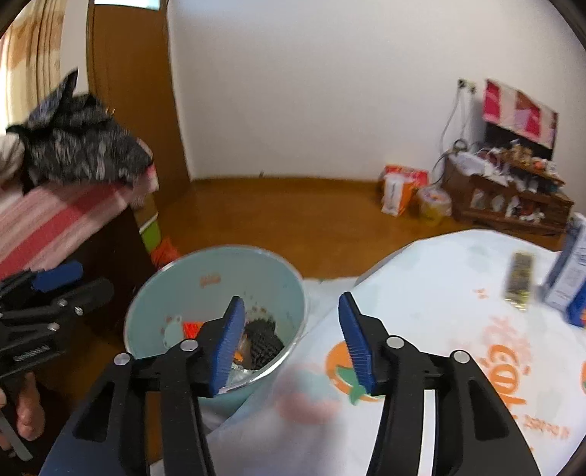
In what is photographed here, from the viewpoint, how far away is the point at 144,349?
0.743 feet

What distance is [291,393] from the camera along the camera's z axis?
152 mm

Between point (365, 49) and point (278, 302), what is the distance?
1870 mm

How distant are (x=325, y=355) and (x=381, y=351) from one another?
0.120 meters

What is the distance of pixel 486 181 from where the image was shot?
3.904 feet

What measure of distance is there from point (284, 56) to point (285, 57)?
0.014 meters

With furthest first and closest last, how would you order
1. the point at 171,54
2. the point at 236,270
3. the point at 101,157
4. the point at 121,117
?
the point at 171,54, the point at 121,117, the point at 101,157, the point at 236,270

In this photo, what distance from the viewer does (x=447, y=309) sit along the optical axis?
20.5 cm

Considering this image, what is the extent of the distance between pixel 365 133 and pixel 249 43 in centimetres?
122.1

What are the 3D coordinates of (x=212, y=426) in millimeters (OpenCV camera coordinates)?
(-134, 317, 285)

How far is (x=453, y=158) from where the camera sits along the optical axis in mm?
1451

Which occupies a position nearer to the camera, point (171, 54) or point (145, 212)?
point (145, 212)

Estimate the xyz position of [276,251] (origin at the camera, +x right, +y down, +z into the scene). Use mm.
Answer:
(-95, 77, 1329)

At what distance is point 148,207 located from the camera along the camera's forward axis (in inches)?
48.38

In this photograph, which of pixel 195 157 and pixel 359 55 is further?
pixel 195 157

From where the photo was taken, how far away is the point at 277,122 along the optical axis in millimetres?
1802

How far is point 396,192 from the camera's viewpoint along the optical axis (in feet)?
4.881

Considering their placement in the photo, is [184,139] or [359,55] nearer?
[359,55]

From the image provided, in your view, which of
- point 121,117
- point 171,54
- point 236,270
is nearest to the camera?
point 236,270

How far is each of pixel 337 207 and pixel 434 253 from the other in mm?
1451

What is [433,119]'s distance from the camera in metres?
1.456

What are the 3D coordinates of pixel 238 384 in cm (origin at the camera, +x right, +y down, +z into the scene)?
(-4.6, 12.4, 16.9)

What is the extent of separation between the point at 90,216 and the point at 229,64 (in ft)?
5.825
